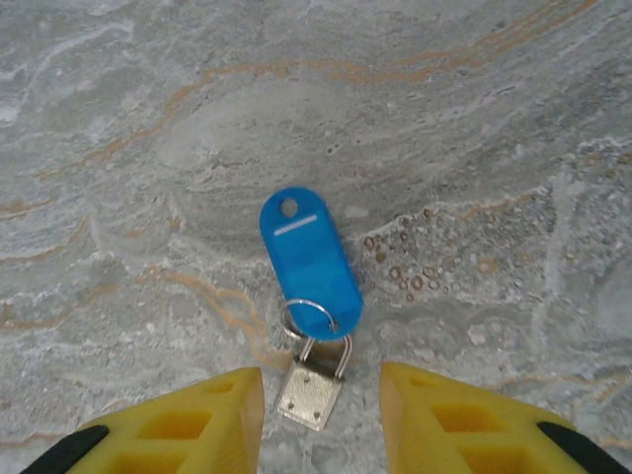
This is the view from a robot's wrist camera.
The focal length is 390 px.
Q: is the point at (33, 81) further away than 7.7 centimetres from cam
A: yes
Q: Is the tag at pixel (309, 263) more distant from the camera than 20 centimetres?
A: no
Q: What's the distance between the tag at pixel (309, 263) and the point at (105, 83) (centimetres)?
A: 9.3 centimetres
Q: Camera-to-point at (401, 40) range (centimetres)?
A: 11.5 centimetres
